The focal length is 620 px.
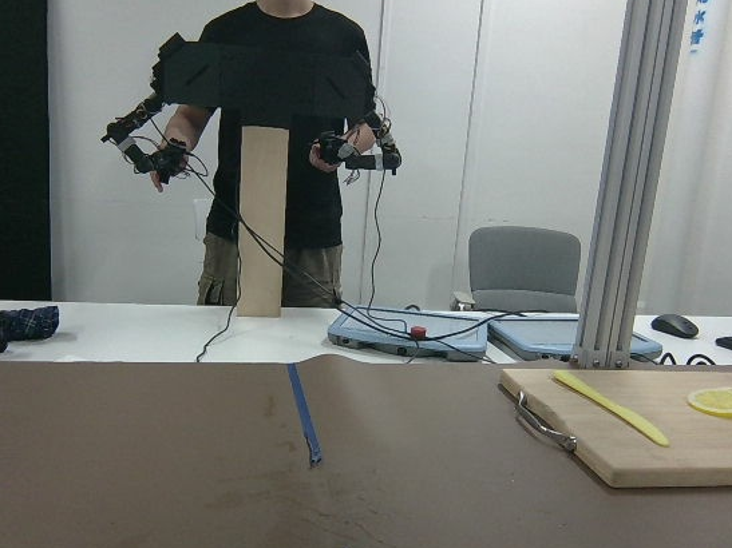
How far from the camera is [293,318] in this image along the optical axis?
4.349 feet

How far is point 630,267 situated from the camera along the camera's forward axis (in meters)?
0.776

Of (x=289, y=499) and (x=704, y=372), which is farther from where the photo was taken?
(x=704, y=372)

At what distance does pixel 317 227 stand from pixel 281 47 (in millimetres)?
479

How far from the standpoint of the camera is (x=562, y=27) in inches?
106.12

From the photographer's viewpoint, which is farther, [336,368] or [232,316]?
[232,316]

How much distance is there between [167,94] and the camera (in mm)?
1211

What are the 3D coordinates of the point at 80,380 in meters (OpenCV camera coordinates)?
(-0.294, 0.110, 0.634)

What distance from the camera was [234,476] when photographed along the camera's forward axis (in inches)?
18.40

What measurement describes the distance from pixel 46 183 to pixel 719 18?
2.665m

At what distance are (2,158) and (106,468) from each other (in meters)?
2.087

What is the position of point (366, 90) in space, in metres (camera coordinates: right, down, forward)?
(0.000, -0.375, 1.281)

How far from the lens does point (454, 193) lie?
2.744 metres

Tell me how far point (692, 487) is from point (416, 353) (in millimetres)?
634

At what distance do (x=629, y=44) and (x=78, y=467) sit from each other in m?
0.712

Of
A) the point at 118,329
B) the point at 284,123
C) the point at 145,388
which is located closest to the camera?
the point at 145,388

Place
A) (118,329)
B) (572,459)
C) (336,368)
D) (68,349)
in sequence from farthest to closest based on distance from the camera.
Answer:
(118,329) → (68,349) → (336,368) → (572,459)

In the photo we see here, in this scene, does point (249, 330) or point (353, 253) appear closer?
point (249, 330)

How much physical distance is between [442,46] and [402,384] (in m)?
2.191

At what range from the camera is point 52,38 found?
224.2 cm

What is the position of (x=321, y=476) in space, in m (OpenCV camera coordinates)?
(-0.034, 0.157, 0.478)

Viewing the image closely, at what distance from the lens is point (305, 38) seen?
164.7 centimetres

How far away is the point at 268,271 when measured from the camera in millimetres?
1311
